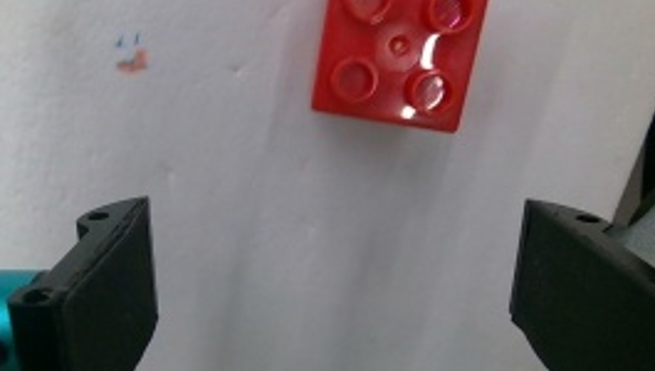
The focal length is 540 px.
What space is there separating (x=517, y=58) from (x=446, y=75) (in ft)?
0.182

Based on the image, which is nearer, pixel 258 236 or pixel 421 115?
pixel 421 115

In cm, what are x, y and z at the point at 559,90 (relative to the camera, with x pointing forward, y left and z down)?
(15.9, -6.6, -2.7)

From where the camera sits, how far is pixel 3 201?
0.164 m

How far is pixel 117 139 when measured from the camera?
0.160 m

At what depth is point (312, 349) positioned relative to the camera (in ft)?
0.577

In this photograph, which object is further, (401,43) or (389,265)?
(389,265)

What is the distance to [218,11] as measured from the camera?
153 millimetres

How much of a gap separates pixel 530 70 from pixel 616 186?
0.145 feet

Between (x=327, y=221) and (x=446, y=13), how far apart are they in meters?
0.075

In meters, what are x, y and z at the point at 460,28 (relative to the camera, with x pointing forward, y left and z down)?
(0.110, -0.026, -0.031)

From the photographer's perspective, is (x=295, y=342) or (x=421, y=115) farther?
(x=295, y=342)

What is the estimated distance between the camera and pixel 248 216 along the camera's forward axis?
0.544 ft

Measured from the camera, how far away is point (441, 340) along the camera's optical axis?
0.176 meters

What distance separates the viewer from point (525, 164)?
0.164m

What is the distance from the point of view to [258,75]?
0.515ft

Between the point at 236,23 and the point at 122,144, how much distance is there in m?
0.050

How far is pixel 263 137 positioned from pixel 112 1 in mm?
58

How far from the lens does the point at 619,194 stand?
16.7 cm

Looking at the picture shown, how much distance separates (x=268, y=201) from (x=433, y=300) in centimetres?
6.1

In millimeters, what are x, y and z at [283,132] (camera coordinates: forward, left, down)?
(161, 14, -16)
